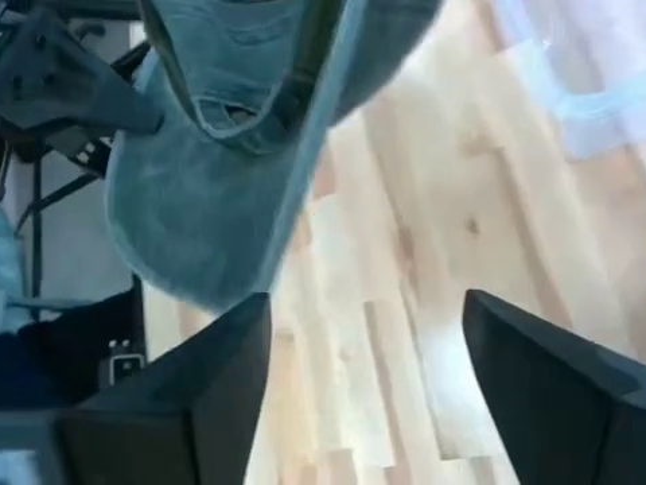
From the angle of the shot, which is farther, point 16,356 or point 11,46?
point 16,356

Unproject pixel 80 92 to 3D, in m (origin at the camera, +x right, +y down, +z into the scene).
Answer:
(-0.124, -0.077, 0.226)

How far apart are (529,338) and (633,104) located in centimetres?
39.4

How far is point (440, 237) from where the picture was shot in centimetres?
42.8

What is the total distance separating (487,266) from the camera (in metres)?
0.40

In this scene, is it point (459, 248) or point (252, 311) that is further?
point (459, 248)

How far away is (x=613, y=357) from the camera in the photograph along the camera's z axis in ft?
0.23

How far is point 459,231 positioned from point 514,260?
58 mm

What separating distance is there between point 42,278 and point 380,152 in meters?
2.28

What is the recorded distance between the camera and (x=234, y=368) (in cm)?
7.7

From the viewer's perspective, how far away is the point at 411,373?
41.6 centimetres

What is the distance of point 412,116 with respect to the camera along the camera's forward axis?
0.47 m

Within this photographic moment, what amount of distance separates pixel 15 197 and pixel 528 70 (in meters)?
2.84

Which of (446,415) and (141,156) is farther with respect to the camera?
(446,415)

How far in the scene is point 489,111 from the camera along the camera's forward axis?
0.43m

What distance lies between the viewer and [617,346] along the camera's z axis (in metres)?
0.34

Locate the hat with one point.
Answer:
(242,160)

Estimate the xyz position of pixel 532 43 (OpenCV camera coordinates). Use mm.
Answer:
(205, -194, 418)
